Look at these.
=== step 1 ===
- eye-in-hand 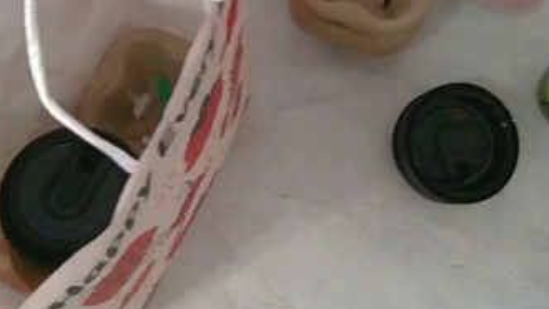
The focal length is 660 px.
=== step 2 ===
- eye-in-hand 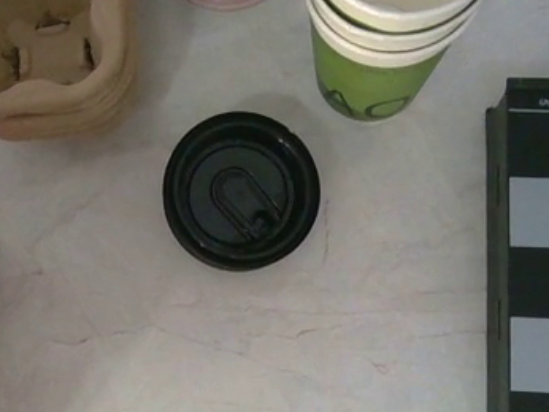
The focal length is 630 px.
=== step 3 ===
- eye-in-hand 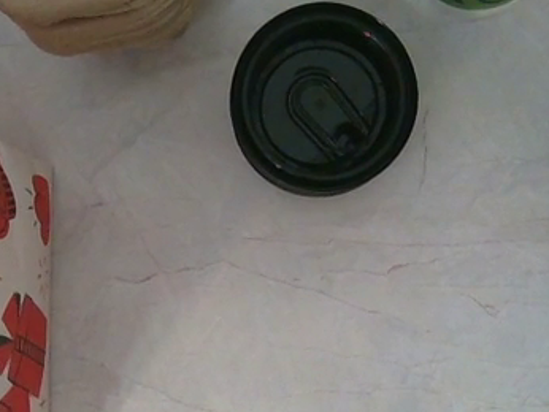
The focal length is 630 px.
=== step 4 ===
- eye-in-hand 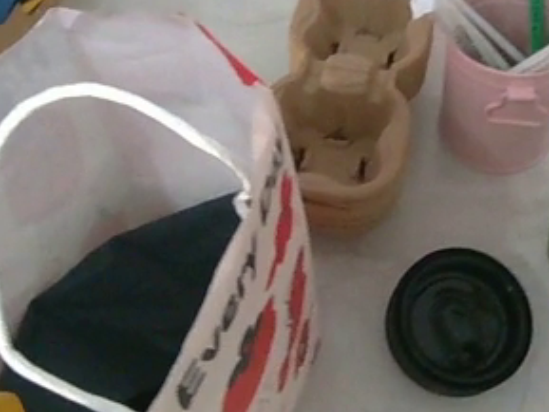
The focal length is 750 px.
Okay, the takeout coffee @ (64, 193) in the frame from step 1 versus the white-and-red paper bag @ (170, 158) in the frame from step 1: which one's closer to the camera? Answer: Pretty sure it's the white-and-red paper bag.
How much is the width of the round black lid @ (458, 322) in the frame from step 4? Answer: My estimate is 94 mm.
